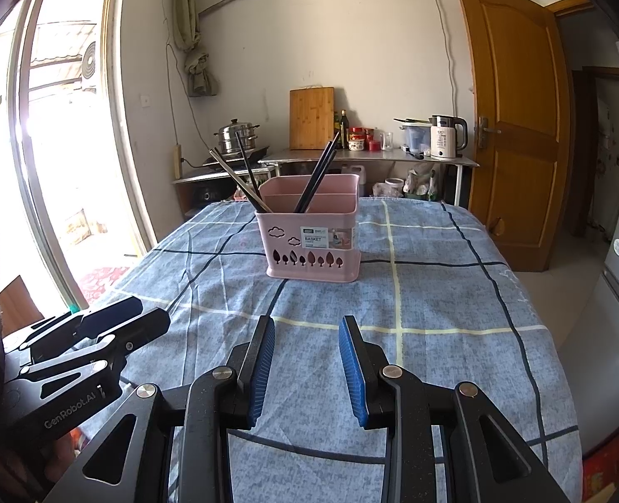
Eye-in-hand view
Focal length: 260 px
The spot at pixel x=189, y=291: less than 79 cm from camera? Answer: Yep
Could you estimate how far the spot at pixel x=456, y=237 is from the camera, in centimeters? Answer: About 46.9 cm from the camera.
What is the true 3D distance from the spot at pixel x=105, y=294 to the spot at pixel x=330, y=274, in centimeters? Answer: ~45.5 cm
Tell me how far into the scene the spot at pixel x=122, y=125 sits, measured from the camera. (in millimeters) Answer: Its depth is about 1066 mm.
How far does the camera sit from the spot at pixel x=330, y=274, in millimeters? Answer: Looks like 387 mm.
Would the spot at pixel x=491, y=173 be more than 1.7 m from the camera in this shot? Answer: Nope
